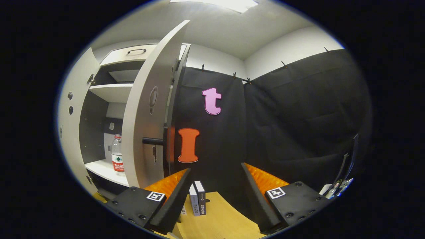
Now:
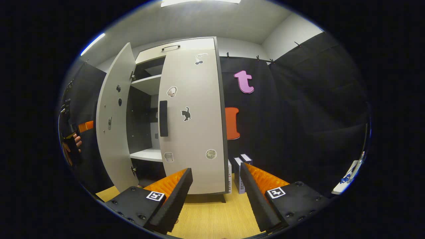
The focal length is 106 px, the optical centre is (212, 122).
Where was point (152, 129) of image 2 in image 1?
[105, 140]
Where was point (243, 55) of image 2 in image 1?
[219, 70]
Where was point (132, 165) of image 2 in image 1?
[88, 175]
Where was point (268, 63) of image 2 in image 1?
[243, 83]
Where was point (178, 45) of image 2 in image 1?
[144, 50]
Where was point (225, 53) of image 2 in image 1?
[200, 65]
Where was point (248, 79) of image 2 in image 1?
[217, 99]
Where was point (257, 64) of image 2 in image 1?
[232, 82]
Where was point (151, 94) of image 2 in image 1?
[110, 101]
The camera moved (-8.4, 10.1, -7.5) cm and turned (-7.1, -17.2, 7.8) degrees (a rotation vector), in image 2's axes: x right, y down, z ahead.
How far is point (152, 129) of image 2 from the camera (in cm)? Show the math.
In image 1: (105, 140)
Lens distortion: too large to triangulate
Depth ≈ 71.1 cm
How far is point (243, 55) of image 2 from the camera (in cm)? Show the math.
In image 1: (219, 70)
Lens distortion: too large to triangulate
Depth ≈ 127.8 cm
